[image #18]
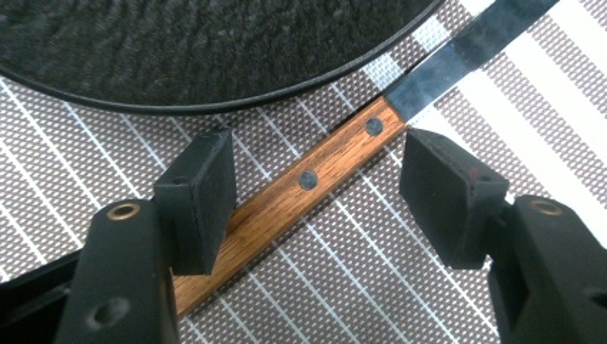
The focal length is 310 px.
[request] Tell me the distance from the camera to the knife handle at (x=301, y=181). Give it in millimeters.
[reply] 126 mm
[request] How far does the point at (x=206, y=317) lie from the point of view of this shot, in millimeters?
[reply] 127 mm
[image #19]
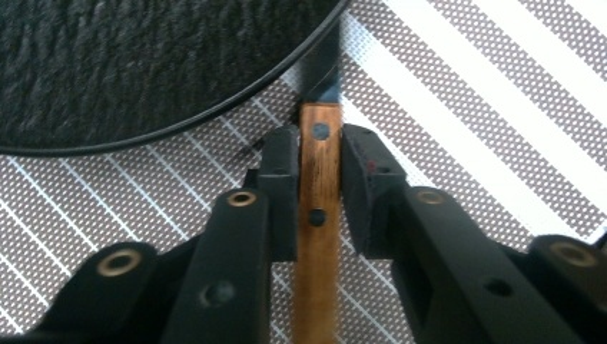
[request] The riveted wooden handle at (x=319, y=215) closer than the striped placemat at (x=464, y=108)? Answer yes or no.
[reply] Yes
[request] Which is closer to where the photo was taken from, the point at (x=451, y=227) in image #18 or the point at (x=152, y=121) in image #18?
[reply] The point at (x=451, y=227) in image #18
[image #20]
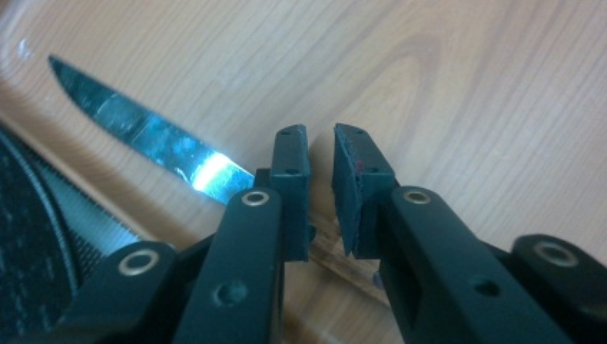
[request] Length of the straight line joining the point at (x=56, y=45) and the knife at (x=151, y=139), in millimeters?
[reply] 65 mm
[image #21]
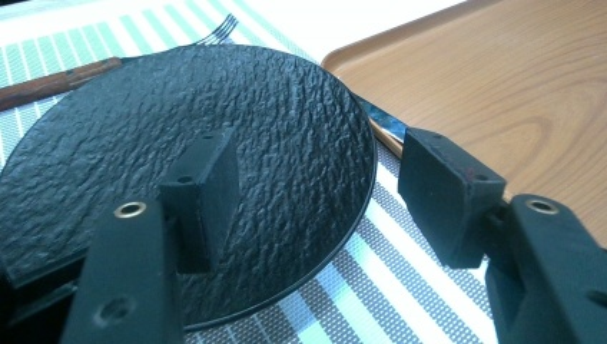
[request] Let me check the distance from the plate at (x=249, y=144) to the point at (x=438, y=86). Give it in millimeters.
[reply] 147 mm
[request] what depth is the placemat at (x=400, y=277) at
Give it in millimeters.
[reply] 151 mm
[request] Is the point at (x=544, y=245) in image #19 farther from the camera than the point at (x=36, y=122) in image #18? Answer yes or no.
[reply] No
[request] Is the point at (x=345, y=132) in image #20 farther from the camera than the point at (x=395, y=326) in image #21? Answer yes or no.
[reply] No
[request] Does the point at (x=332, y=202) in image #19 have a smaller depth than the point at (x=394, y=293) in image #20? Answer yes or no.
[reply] No
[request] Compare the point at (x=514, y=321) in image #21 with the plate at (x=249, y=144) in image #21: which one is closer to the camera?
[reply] The point at (x=514, y=321) in image #21
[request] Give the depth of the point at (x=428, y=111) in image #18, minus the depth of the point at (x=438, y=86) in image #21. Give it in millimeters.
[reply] -97 mm
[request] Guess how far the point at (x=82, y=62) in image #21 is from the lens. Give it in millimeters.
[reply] 242 mm
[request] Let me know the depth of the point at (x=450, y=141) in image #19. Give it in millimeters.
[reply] 127 mm
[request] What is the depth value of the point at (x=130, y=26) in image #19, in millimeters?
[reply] 117 mm
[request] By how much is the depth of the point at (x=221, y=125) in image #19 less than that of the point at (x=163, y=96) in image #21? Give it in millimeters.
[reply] 72 mm
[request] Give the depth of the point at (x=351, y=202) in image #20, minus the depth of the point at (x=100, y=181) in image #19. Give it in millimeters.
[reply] -47 mm
